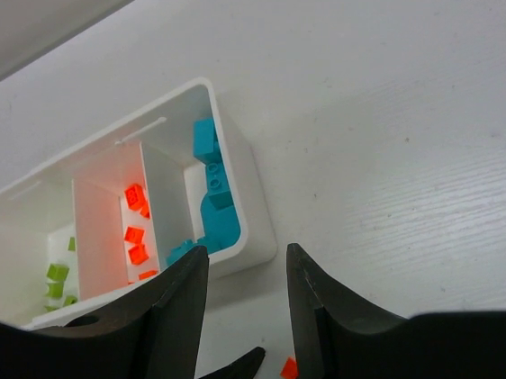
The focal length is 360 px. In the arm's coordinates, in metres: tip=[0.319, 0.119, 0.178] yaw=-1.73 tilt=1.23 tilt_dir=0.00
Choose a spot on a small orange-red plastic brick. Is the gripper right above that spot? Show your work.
Small orange-red plastic brick: at (288, 374)
Going straight down, the gripper lands at: (335, 285)
Gap right in the image ~ -0.043 m
Gap up in the image ~ -0.068 m
Image right, in the arm's axes = (cos(yaw), sin(yaw)) = (cos(-1.73), sin(-1.73)) = (-0.159, -0.987)
Image up, in the arm's axes = (-sin(yaw), cos(yaw)) = (0.987, -0.159)
Move = gap right * image right + gap up * image up = -0.043 * (-0.159, -0.987) + (-0.068) * (0.987, -0.159) = (-0.060, 0.053) m
New position = tip + move = (0.319, 0.119) + (-0.060, 0.053) = (0.259, 0.172) m
Distance to move = sqrt((-0.060)**2 + 0.053**2) = 0.080 m
Lined up (within 0.02 m)? 0.080 >= 0.02, so no
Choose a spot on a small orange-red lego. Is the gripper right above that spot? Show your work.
Small orange-red lego: at (134, 192)
Going straight down, the gripper lands at: (335, 285)
Gap right in the image ~ -0.202 m
Gap up in the image ~ 0.105 m
Image right, in the arm's axes = (cos(yaw), sin(yaw)) = (cos(-1.73), sin(-1.73)) = (-0.159, -0.987)
Image up, in the arm's axes = (-sin(yaw), cos(yaw)) = (0.987, -0.159)
Move = gap right * image right + gap up * image up = -0.202 * (-0.159, -0.987) + 0.105 * (0.987, -0.159) = (0.136, 0.183) m
New position = tip + move = (0.319, 0.119) + (0.136, 0.183) = (0.455, 0.302) m
Distance to move = sqrt(0.136**2 + 0.183**2) = 0.228 m
Lined up (within 0.02 m)? 0.228 >= 0.02, so no
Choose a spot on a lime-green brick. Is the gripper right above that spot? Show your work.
Lime-green brick: at (58, 271)
Going straight down, the gripper lands at: (335, 285)
Gap right in the image ~ -0.305 m
Gap up in the image ~ 0.028 m
Image right, in the arm's axes = (cos(yaw), sin(yaw)) = (cos(-1.73), sin(-1.73)) = (-0.159, -0.987)
Image up, in the arm's axes = (-sin(yaw), cos(yaw)) = (0.987, -0.159)
Move = gap right * image right + gap up * image up = -0.305 * (-0.159, -0.987) + 0.028 * (0.987, -0.159) = (0.076, 0.297) m
New position = tip + move = (0.319, 0.119) + (0.076, 0.297) = (0.395, 0.416) m
Distance to move = sqrt(0.076**2 + 0.297**2) = 0.307 m
Lined up (within 0.02 m)? 0.307 >= 0.02, so no
